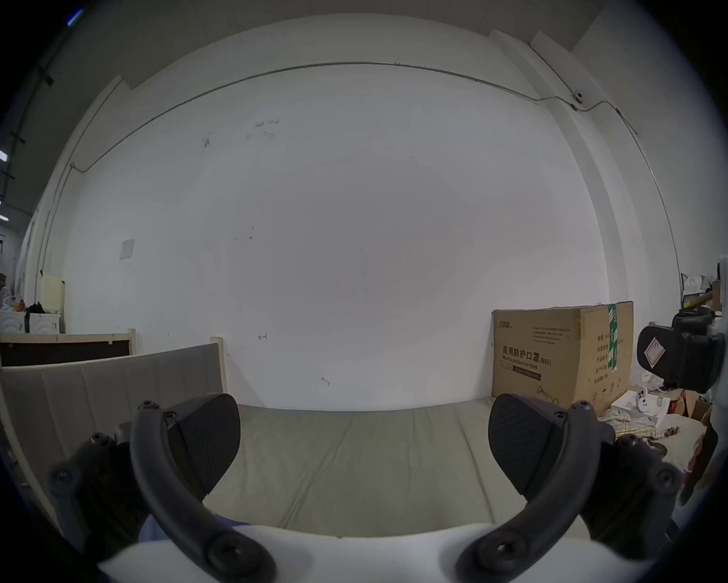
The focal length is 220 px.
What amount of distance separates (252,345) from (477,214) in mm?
1493

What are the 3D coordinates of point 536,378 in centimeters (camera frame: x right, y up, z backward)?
(74.2, -37.5, -72.2)

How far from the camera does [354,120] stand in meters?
1.24

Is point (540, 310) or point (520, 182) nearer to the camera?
point (540, 310)

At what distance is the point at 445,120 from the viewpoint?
4.121ft

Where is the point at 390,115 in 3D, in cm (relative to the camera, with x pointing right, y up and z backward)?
(18.7, 124.2, -125.0)

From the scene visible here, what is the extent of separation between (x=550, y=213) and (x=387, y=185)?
1237 mm

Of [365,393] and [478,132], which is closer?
[365,393]

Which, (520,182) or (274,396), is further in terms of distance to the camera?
(520,182)

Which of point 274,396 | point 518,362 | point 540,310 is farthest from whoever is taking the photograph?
point 274,396

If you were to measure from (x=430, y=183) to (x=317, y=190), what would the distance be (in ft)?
2.19

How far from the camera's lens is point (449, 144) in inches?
48.53

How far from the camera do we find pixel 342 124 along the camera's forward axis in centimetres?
123.2

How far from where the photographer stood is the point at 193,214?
1.16 meters

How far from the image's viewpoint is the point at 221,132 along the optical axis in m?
1.22

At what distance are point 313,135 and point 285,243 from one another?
0.78 meters

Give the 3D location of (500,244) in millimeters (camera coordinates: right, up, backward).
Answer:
(823, 286, -1169)

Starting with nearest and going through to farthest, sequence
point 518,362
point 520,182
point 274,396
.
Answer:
point 518,362
point 274,396
point 520,182

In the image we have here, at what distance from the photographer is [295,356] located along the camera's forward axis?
42.77 inches

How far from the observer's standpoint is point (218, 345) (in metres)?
1.04

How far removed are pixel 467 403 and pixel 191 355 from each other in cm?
139.9

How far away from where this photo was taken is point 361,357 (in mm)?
1095

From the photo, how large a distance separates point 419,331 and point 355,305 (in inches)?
13.97
